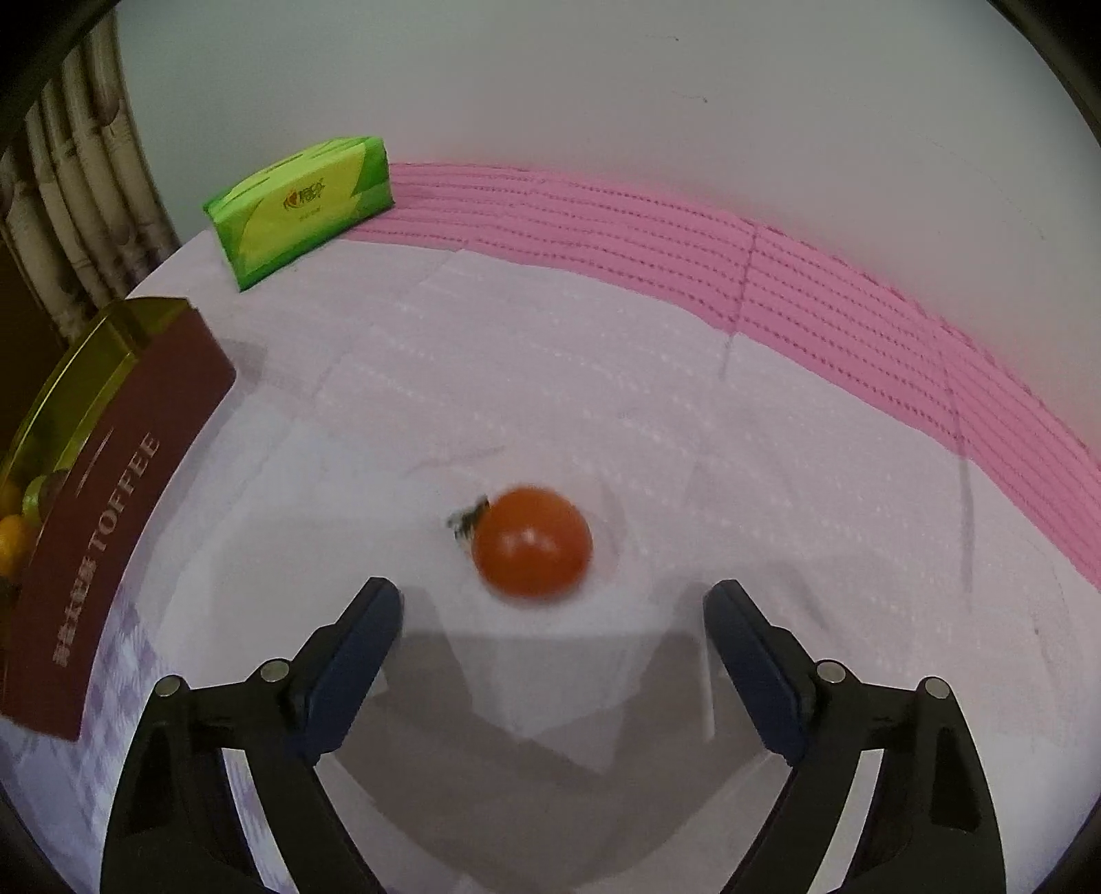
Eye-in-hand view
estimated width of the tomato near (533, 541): 32mm
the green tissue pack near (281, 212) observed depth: 203mm
